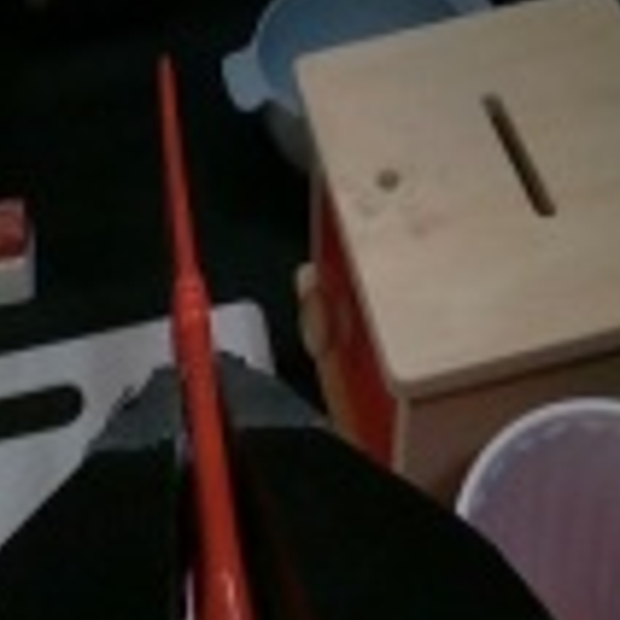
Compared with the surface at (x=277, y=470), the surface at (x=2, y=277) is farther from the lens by 36.8cm.
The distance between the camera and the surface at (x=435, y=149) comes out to 37.9cm.
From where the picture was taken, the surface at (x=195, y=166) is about 54.7cm away.
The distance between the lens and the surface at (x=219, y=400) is 12.0cm.
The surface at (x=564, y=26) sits 41.5cm from the camera.
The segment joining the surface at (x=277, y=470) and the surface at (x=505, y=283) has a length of 25.9cm.
